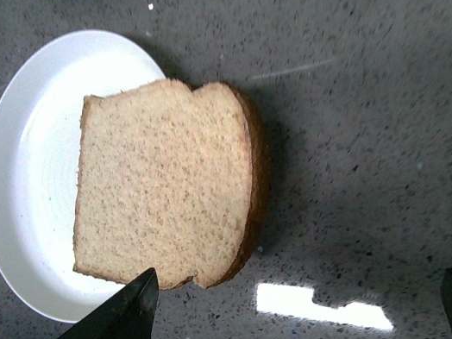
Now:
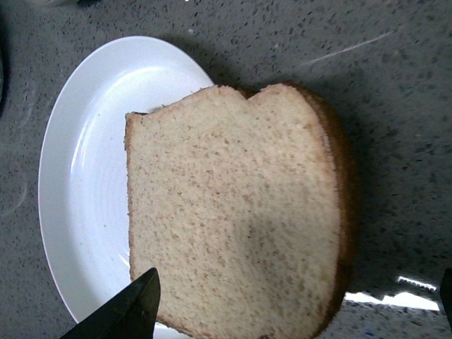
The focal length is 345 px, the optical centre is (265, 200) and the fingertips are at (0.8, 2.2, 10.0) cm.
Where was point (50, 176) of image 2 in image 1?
out of view
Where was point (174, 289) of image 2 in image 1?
[116, 248]
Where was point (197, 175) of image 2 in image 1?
[145, 151]
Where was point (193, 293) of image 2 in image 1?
[133, 249]
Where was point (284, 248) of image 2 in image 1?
[210, 208]
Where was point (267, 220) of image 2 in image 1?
[200, 186]
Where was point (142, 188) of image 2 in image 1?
[94, 162]
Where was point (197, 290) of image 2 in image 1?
[136, 246]
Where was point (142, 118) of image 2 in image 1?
[101, 101]
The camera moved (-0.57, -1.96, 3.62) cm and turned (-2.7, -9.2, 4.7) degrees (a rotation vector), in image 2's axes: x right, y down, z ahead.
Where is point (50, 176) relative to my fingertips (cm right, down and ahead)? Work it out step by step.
Match in image 1: out of view, so can't triangulate
Estimated depth ≈ 24.6 cm
Right of the camera ≈ -15.5 cm
Down from the camera ≈ -1.8 cm
From the fingertips = (right, down, depth) − fingertips = (-15.5, -1.8, 24.6) − (0.8, 2.2, 10.0) = (-16.3, -4.0, 14.6) cm
Is that point where the fingertips would close? no
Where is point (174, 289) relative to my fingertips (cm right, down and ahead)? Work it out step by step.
Match in image 1: (116, 248)
Lens distortion: small
Corrected for the turn = (116, 248) rotated by (2.7, 9.2, -4.7) degrees = (182, 239)
Parallax in y = 239 − 289 = -50 px
Pixels from centre = 239 − 200 = 39 px
Depth = (focal length × move down − pixels from centre × move ahead) / parallax = (345 × (-1.96) − 39 × 3.62) / (-50) = (-676.2 − 141.18) / (-50) = -817.38 / (-50) = 16.3 cm
Right of the camera = (x − centre x) × depth / focal length = (174 − 265) × 16.3 / 345 = -4.3 cm
Down from the camera = (y − centre y) × depth / focal length = (289 − 200) × 16.3 / 345 = 4.2 cm
From the fingertips = (right, down, depth) − fingertips = (-4.3, 4.2, 16.3) − (0.8, 2.2, 10.0) = (-5.1, 2.0, 6.3) cm
Is that point where the fingertips would close? no
